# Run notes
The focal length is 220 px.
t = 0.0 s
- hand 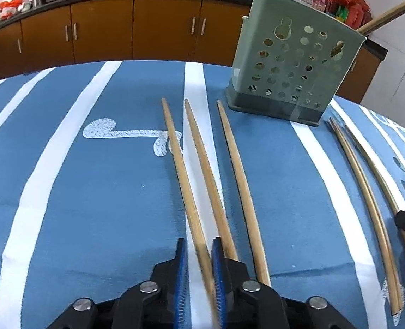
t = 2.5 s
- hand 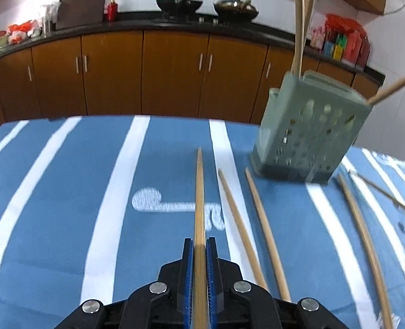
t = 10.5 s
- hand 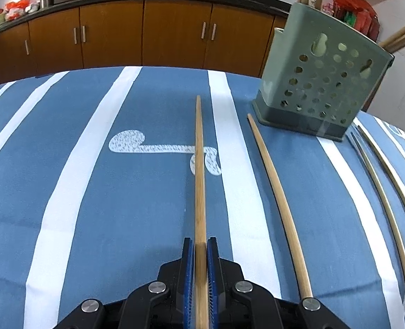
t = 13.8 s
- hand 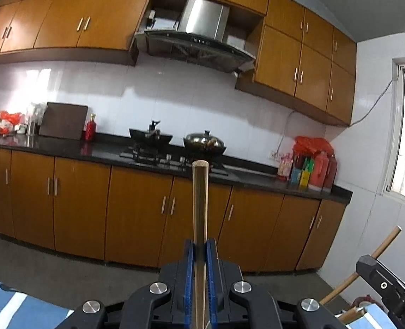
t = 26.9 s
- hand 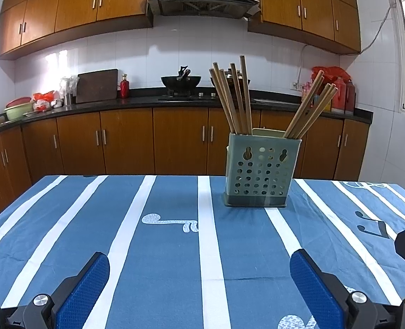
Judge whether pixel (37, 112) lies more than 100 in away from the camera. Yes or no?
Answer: No.
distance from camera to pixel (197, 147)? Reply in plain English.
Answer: Measured from the camera, pixel (197, 147) is 61.3 in away.
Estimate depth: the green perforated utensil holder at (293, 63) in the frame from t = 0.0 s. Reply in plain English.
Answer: From the look of it, the green perforated utensil holder at (293, 63) in the frame from t = 0.0 s is 8.0 in from the camera.
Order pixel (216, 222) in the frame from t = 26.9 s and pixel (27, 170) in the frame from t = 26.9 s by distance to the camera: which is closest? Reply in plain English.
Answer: In the depth comparison of pixel (216, 222) in the frame from t = 26.9 s and pixel (27, 170) in the frame from t = 26.9 s, the closer one is pixel (216, 222) in the frame from t = 26.9 s.
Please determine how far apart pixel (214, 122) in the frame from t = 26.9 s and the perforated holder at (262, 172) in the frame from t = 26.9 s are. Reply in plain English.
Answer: The vector from pixel (214, 122) in the frame from t = 26.9 s to the perforated holder at (262, 172) in the frame from t = 26.9 s has a length of 45.4 in.
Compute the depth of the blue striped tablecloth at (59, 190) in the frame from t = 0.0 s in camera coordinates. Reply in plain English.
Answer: From the look of it, the blue striped tablecloth at (59, 190) in the frame from t = 0.0 s is 5.5 in from the camera.
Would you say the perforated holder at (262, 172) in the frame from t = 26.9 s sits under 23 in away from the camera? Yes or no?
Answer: Yes.
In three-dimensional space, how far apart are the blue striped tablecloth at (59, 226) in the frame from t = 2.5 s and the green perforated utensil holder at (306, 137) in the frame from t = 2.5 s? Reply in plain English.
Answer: Measured point to point, the blue striped tablecloth at (59, 226) in the frame from t = 2.5 s and the green perforated utensil holder at (306, 137) in the frame from t = 2.5 s are 11.8 in apart.
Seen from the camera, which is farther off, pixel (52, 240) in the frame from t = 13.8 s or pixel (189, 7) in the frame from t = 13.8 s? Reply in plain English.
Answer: Measured from the camera, the farther of pixel (52, 240) in the frame from t = 13.8 s and pixel (189, 7) in the frame from t = 13.8 s is pixel (189, 7) in the frame from t = 13.8 s.
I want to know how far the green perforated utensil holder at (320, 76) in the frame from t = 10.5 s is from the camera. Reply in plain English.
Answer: The camera is separated from the green perforated utensil holder at (320, 76) in the frame from t = 10.5 s by 7.6 in.
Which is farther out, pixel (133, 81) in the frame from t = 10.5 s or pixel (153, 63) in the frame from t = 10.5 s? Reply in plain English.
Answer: Of pixel (133, 81) in the frame from t = 10.5 s and pixel (153, 63) in the frame from t = 10.5 s, the camera is farther from pixel (153, 63) in the frame from t = 10.5 s.
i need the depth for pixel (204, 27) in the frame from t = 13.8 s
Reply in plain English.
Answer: From where the picture was taken, pixel (204, 27) in the frame from t = 13.8 s is about 56.2 in away.
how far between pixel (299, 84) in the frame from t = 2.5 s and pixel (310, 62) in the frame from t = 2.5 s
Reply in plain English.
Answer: The distance of pixel (299, 84) in the frame from t = 2.5 s from pixel (310, 62) in the frame from t = 2.5 s is about 55.8 in.
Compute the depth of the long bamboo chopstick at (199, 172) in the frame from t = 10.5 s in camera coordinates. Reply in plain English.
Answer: The camera is separated from the long bamboo chopstick at (199, 172) in the frame from t = 10.5 s by 6.5 in.
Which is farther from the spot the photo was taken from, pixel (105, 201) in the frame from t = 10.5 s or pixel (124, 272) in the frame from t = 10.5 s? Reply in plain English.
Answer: Depth comparison of pixel (105, 201) in the frame from t = 10.5 s and pixel (124, 272) in the frame from t = 10.5 s: the farther is pixel (105, 201) in the frame from t = 10.5 s.
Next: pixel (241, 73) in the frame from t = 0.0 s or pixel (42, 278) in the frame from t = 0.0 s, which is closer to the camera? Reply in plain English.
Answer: Comparing pixel (241, 73) in the frame from t = 0.0 s and pixel (42, 278) in the frame from t = 0.0 s, the smaller distance from the camera belongs to pixel (42, 278) in the frame from t = 0.0 s.
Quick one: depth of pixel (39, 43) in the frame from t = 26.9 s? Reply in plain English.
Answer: The camera sees pixel (39, 43) in the frame from t = 26.9 s at a depth of 54.9 in.
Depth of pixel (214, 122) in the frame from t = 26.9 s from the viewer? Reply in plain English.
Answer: The distance between the lens and pixel (214, 122) in the frame from t = 26.9 s is 59.3 in.
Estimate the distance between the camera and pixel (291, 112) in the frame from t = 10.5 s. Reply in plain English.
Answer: Looking through the camera, pixel (291, 112) in the frame from t = 10.5 s is about 9.0 in away.
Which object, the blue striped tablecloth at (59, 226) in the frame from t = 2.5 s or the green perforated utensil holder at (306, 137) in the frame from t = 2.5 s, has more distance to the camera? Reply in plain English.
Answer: Measured from the camera, the farther of the blue striped tablecloth at (59, 226) in the frame from t = 2.5 s and the green perforated utensil holder at (306, 137) in the frame from t = 2.5 s is the green perforated utensil holder.
